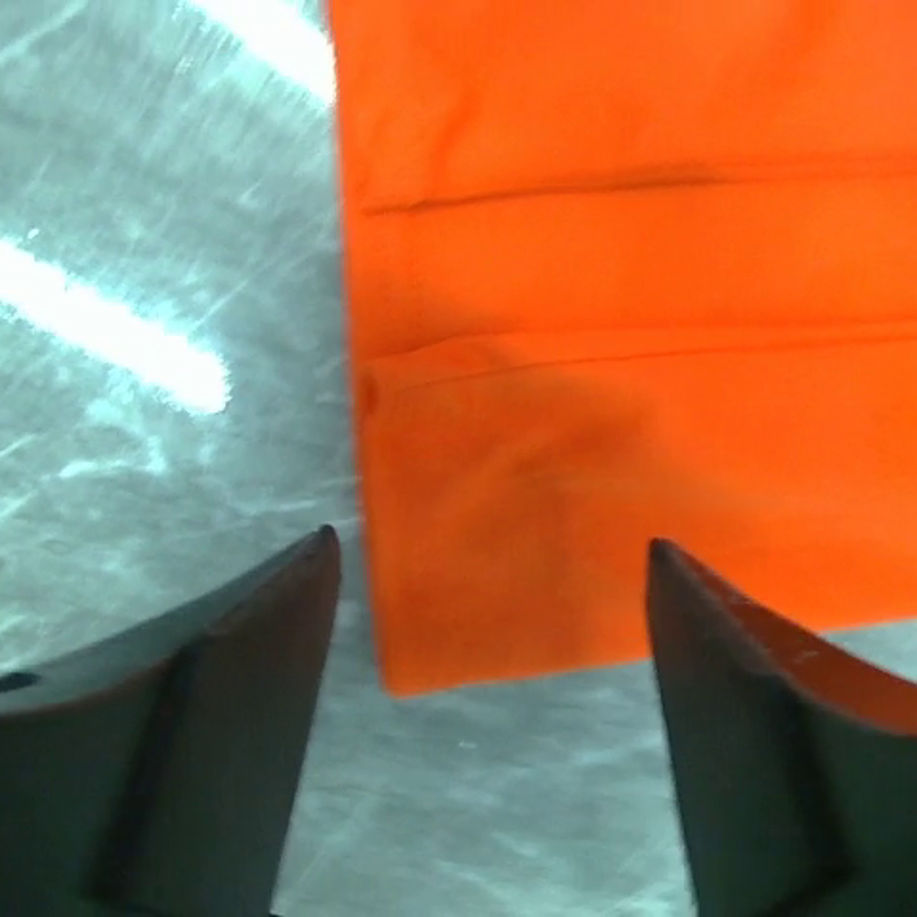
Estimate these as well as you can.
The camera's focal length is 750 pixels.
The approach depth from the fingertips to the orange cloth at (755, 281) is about 3.6 in.
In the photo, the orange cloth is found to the right of the gripper.
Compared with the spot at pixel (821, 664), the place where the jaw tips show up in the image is higher.
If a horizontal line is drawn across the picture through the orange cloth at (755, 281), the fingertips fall below it.
